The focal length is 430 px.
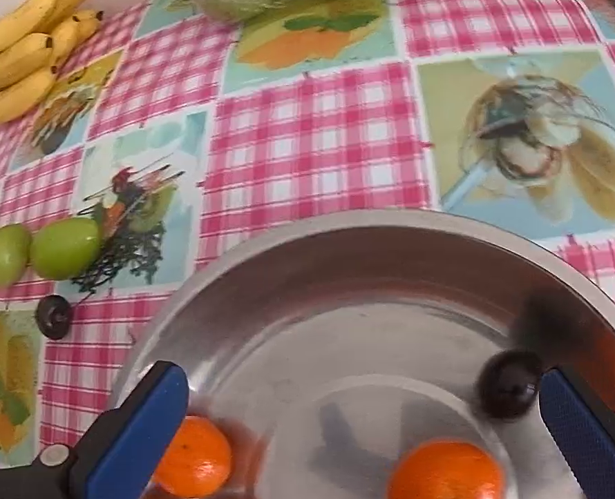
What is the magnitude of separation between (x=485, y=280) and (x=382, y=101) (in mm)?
119

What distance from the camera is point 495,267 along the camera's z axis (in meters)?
0.15

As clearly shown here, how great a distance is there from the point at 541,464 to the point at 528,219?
0.11m

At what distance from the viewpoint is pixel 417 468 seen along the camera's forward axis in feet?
0.41

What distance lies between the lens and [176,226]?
234mm

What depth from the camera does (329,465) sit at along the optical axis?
161 mm

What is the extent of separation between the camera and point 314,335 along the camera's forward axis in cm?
18.3

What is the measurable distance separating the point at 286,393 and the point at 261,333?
1.14 inches

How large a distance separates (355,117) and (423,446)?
16.6 cm

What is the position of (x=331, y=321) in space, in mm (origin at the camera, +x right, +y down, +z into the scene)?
(10, 31, 183)

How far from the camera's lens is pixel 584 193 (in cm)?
16.6

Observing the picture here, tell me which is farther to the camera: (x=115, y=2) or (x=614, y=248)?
(x=115, y=2)

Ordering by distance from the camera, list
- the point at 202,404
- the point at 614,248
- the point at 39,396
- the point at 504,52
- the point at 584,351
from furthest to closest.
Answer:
the point at 39,396 > the point at 504,52 > the point at 202,404 > the point at 614,248 > the point at 584,351

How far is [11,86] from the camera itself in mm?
356

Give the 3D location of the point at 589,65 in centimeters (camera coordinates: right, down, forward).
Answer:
(15.8, -10.7, 18.7)

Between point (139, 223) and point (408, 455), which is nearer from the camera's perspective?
point (408, 455)

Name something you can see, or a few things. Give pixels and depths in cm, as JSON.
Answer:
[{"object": "steel bowl", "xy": [284, 279], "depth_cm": 17.6}]

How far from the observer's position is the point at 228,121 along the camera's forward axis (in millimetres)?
251
